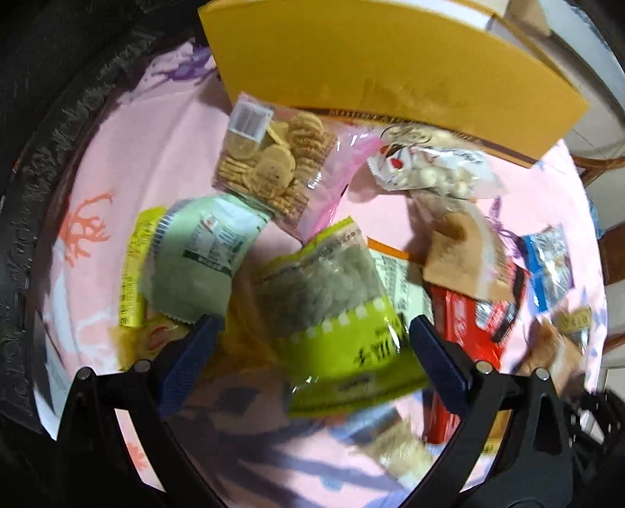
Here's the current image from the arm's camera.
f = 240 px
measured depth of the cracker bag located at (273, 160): 13.9 cm
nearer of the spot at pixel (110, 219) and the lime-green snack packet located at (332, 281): the lime-green snack packet located at (332, 281)
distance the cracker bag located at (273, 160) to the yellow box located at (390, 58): 10.9 cm
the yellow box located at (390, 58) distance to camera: 11.9 cm
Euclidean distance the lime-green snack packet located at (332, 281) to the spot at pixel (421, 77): 15.6 cm
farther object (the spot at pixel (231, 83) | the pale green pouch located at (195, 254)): the spot at pixel (231, 83)
